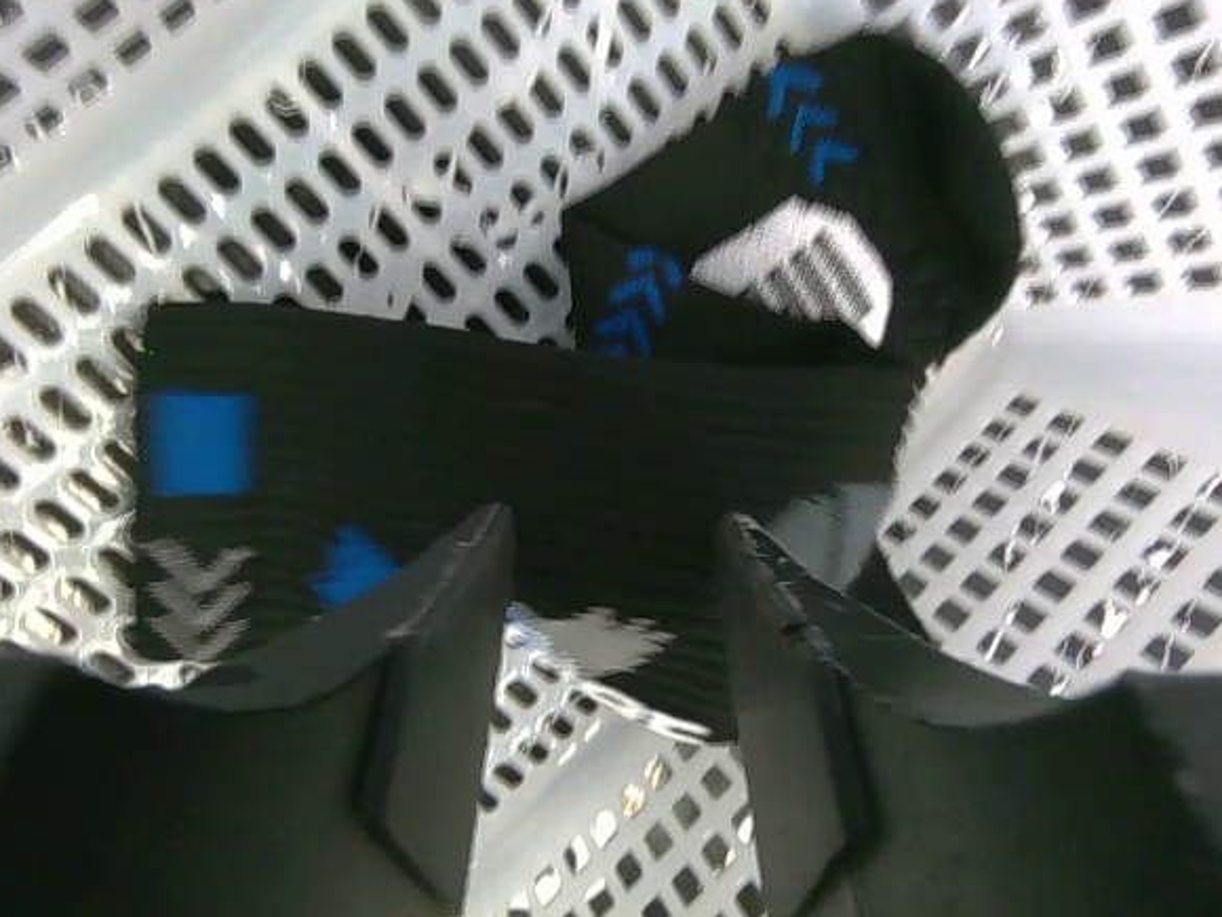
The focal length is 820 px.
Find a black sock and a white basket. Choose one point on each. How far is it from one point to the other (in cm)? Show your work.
Black sock: at (896, 232), depth ≈ 19.4 cm
White basket: at (245, 102), depth ≈ 17.7 cm
Difference in the image plane ≈ 14.9 cm
Depth difference = 19.4 - 17.7 = 1.7 cm
Straight-line distance = √(difference in the image plane² + depth difference²) = √(14.9² + 1.7²) = 15.0 cm
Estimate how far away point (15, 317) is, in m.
0.17
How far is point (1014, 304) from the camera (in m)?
0.24
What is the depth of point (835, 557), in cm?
15.7
